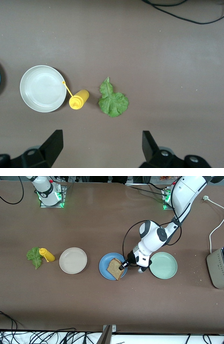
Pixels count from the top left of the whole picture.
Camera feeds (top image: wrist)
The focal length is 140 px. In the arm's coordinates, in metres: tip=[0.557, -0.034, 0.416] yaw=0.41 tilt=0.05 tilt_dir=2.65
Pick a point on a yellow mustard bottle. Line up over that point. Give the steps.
Yellow mustard bottle: at (78, 99)
Where the gripper would land: (112, 91)
Offset right in the image ≈ -0.103 m
Offset up in the image ≈ -0.009 m
Image right, in the arm's axes = (cos(yaw), sin(yaw)) = (cos(0.41), sin(0.41)) = (0.917, 0.399)
Image up, in the arm's axes = (-sin(yaw), cos(yaw)) = (-0.399, 0.917)
Move = offset right × image right + offset up × image up = -0.103 × (0.917, 0.399) + (-0.009) × (-0.399, 0.917) = (-0.091, -0.049) m
Goal = tip + move = (0.557, -0.034) + (-0.091, -0.049) = (0.466, -0.083) m
Length of the move = √((-0.091)² + (-0.049)²) = 0.103 m
Lined up already (within 0.02 m)? 0.103 ≥ 0.02, so no
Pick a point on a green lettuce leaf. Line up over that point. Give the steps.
Green lettuce leaf: at (112, 101)
Where the gripper would land: (112, 91)
Offset right in the image ≈ 0.002 m
Offset up in the image ≈ -0.041 m
Image right, in the arm's axes = (cos(yaw), sin(yaw)) = (cos(0.41), sin(0.41)) = (0.917, 0.399)
Image up, in the arm's axes = (-sin(yaw), cos(yaw)) = (-0.399, 0.917)
Move = offset right × image right + offset up × image up = 0.002 × (0.917, 0.399) + (-0.041) × (-0.399, 0.917) = (0.018, -0.037) m
Goal = tip + move = (0.557, -0.034) + (0.018, -0.037) = (0.575, -0.071) m
Length of the move = √(0.018² + (-0.037)²) = 0.041 m
Lined up already (within 0.02 m)? 0.041 ≥ 0.02, so no
